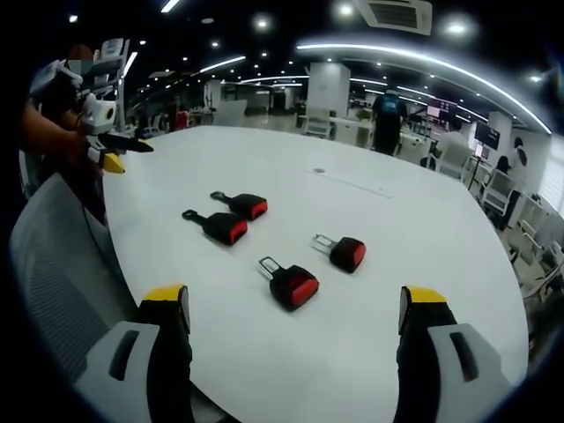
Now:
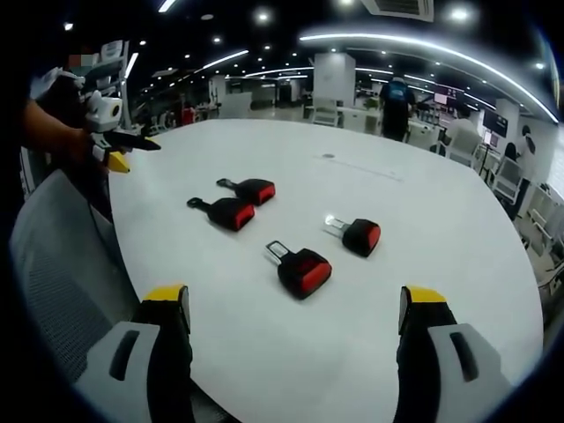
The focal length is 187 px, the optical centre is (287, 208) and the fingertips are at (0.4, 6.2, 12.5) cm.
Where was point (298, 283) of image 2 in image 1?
[288, 297]
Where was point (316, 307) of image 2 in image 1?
[304, 319]
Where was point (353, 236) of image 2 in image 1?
[340, 254]
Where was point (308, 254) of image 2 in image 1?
[298, 270]
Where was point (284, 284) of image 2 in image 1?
[275, 297]
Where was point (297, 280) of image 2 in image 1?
[287, 294]
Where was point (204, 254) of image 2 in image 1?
[200, 266]
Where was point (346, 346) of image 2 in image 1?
[332, 355]
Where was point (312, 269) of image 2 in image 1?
[301, 284]
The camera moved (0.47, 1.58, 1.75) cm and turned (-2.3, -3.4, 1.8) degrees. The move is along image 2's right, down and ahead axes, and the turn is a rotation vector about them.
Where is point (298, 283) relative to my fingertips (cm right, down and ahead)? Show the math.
Match in image 1: (288, 297)
Lens distortion: small
With the camera's turn undone = (288, 297) rotated by (2.3, 3.4, -1.8) degrees = (302, 288)
Shift in y = 288 - 283 = 5 px, too small to triangulate
Depth by eye ~ 18.6 cm
Right of the camera ~ 1.1 cm
Down from the camera ~ 8.0 cm
Offset = (right, down, depth) - fingertips = (1.1, 8.0, 18.6) - (0.4, 6.2, 12.5) = (0.7, 1.8, 6.1) cm
Would the fingertips close on that exact spot? no
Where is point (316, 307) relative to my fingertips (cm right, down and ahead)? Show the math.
Match in image 1: (304, 319)
Lens distortion: too large to triangulate
Depth by eye ~ 18.3 cm
Right of the camera ~ 3.2 cm
Down from the camera ~ 11.0 cm
Offset = (right, down, depth) - fingertips = (3.2, 11.0, 18.3) - (0.4, 6.2, 12.5) = (2.8, 4.8, 5.8) cm
Would the fingertips close on that exact spot? no
